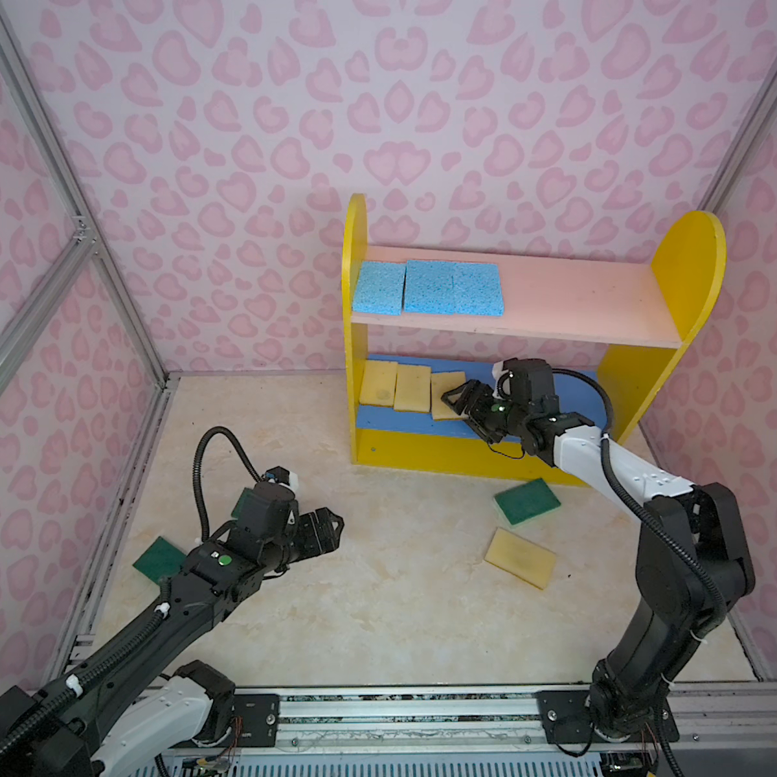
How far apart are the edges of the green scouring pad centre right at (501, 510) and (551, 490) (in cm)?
11.5
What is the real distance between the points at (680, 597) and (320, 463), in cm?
71.7
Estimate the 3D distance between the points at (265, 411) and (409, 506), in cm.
42.2
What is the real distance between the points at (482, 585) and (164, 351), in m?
0.92
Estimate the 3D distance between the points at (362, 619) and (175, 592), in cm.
40.9
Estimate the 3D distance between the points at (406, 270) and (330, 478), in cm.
47.1
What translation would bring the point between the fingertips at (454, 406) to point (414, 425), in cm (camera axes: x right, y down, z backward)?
-7.5, 3.6, -1.3
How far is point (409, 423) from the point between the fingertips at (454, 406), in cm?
9.3
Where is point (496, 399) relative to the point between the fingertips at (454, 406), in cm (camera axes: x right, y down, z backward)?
5.5, -1.1, 9.7
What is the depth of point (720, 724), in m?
0.75
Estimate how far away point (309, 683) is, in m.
0.79
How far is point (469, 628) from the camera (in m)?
0.84
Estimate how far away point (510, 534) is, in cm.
93.6
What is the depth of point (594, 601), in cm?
87.5
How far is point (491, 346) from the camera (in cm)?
122.2
